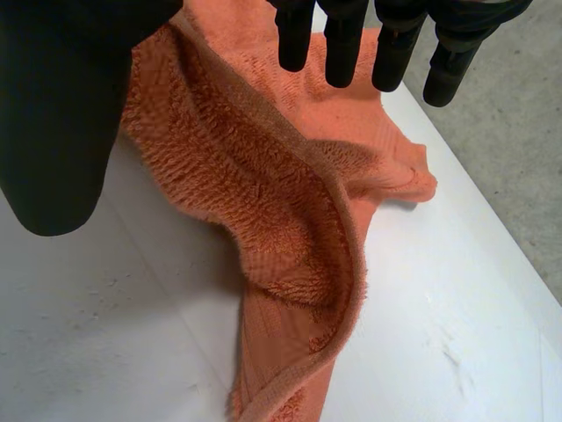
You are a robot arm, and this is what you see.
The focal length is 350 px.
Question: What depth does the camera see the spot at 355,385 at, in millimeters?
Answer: around 178 mm

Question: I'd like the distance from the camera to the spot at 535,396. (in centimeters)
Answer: around 30.5 cm

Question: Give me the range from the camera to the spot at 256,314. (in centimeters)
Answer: around 14.7 cm

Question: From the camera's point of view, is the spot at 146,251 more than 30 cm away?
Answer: no

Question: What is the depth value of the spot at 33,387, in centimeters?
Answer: around 10.5 cm

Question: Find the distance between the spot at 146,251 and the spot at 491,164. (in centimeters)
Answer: around 54.2 cm

